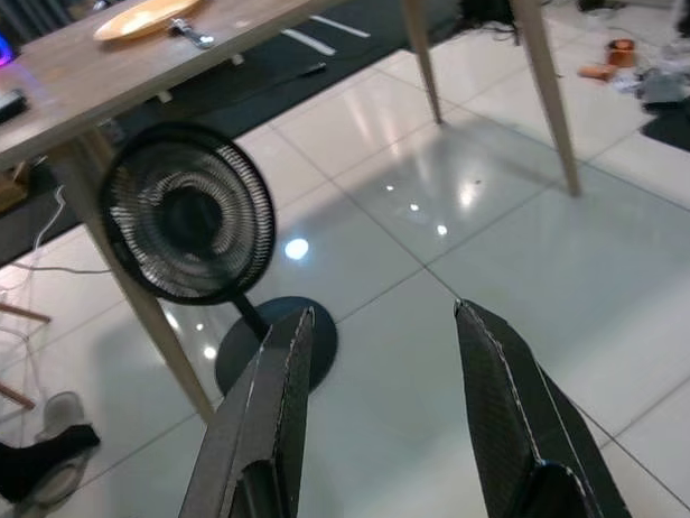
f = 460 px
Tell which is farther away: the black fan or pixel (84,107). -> The black fan lies farther out.
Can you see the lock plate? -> No
